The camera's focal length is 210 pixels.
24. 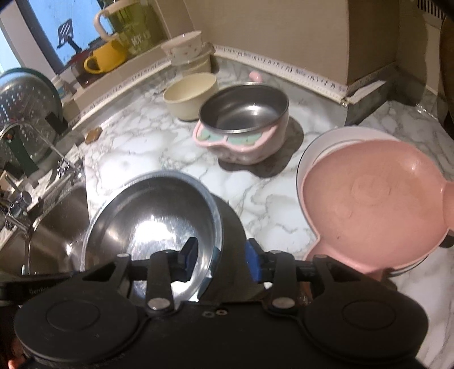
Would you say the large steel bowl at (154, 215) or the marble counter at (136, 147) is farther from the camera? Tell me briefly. The marble counter.
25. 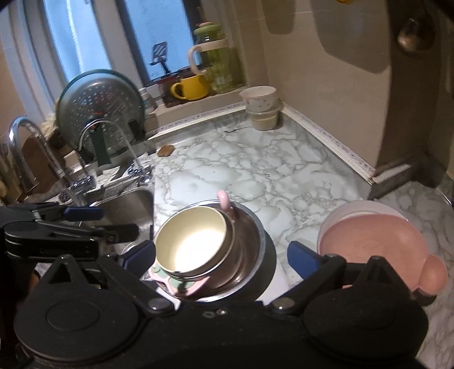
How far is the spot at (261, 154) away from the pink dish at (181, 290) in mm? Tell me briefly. 424 mm or so.
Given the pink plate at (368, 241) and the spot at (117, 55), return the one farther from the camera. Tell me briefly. Farther: the spot at (117, 55)
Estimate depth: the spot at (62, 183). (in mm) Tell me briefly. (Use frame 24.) I'd say 471 mm.
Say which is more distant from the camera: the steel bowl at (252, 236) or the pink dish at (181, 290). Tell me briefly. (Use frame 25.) The steel bowl is the farther one.
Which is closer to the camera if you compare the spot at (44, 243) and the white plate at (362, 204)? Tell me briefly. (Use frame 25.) That's the spot at (44, 243).
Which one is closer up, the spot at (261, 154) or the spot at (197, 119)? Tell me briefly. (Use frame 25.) Closer: the spot at (261, 154)
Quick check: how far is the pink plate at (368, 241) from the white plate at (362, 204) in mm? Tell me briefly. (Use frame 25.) The distance is about 75 mm.
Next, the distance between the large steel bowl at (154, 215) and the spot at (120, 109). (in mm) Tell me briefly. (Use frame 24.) About 478 mm.
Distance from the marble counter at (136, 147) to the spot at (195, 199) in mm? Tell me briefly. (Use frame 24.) Roughly 277 mm.
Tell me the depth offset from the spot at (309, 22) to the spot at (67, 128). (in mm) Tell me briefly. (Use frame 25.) Roughly 239 mm farther from the camera.
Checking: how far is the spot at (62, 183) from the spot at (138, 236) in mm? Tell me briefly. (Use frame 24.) Estimated: 435 mm.
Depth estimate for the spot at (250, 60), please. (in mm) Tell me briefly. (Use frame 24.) Roughly 398 mm.
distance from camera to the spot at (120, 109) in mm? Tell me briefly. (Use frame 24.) About 546 mm from the camera.
